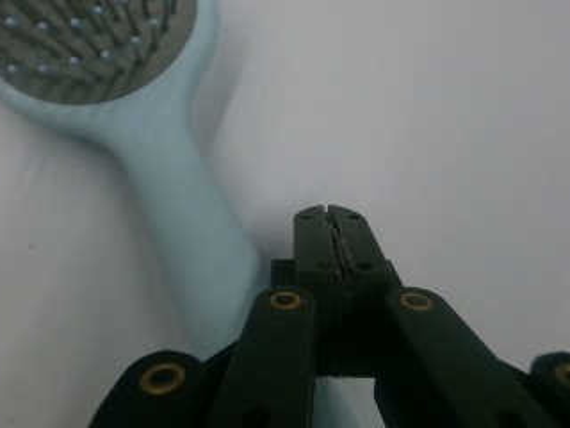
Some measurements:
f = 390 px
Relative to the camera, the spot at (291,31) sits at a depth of 136 millimetres.
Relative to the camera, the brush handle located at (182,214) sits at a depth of 85 millimetres.
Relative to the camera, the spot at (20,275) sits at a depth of 114 millimetres.
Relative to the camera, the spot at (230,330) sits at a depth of 80 millimetres.
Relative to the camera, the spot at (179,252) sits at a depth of 83 millimetres.
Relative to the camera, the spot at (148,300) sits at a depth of 114 millimetres.
